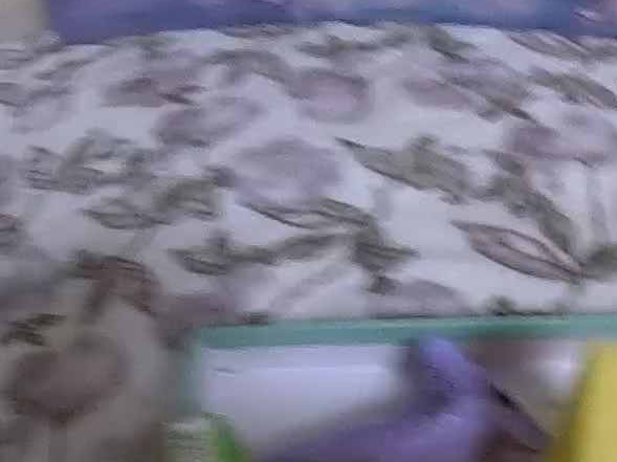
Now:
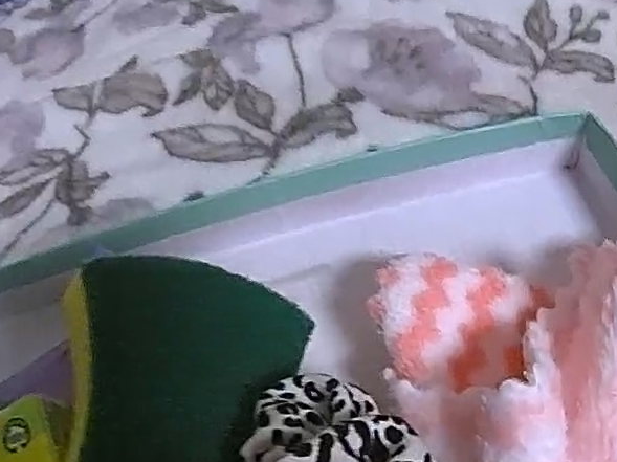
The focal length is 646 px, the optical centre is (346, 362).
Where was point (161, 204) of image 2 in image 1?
[470, 299]
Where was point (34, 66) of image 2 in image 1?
[312, 106]
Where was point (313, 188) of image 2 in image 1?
out of view
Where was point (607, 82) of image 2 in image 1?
out of view
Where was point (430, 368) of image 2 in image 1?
out of view
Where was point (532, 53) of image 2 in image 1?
out of view
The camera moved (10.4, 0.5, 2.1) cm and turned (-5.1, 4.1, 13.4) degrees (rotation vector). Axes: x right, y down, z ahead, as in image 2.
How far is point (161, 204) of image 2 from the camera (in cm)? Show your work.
Match in image 1: (470, 299)
Lens distortion: too large to triangulate
Depth by eye ≈ 26.8 cm
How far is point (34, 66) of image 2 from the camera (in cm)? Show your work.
Match in image 1: (312, 106)
Lens distortion: too large to triangulate
Depth by eye ≈ 32.8 cm
